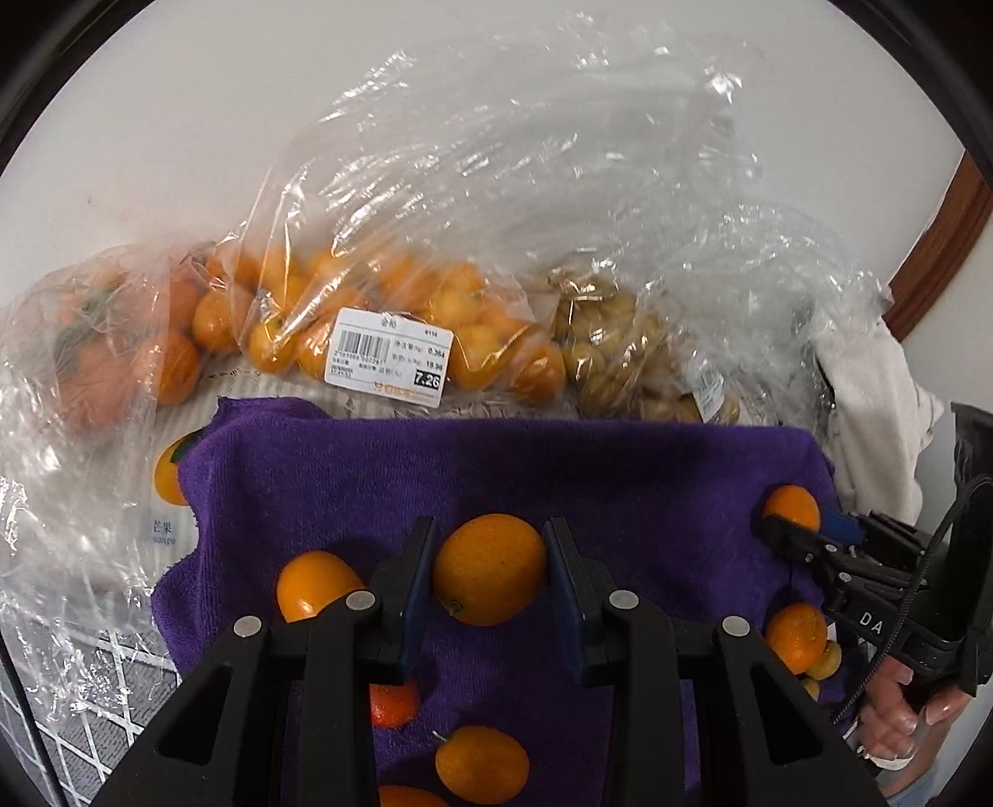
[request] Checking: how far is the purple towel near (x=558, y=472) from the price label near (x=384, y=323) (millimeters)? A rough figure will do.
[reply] approx. 101 mm
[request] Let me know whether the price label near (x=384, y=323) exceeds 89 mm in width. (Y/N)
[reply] N
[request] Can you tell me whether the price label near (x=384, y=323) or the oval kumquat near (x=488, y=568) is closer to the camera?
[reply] the oval kumquat
